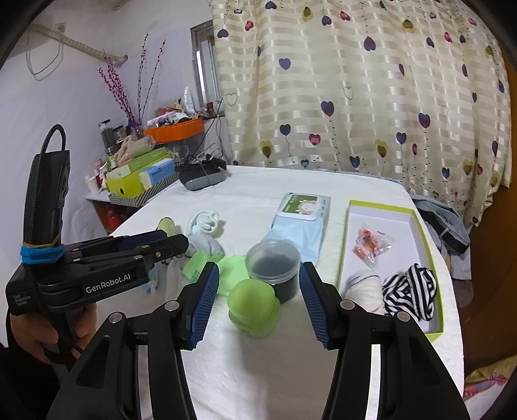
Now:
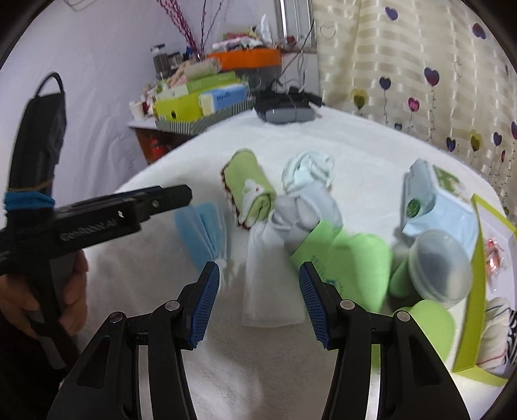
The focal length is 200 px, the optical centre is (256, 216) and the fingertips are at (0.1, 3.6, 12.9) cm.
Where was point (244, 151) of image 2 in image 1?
[166, 218]
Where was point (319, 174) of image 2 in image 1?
[205, 225]
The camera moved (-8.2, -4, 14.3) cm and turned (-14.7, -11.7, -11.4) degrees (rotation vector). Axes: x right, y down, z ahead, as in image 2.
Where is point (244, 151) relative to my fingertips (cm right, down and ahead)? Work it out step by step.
In image 1: (166, 218)
Lens distortion: too large to triangulate
Estimated depth: about 25.3 cm
Right of the camera: about -1.6 cm
Down from the camera: about -8.6 cm
From the fingertips = (right, down, depth) - fingertips = (-1.6, -8.6, 25.3) - (0.1, 3.6, 12.9) = (-1.7, -12.2, 12.4) cm
Would the fingertips close on that exact spot? no
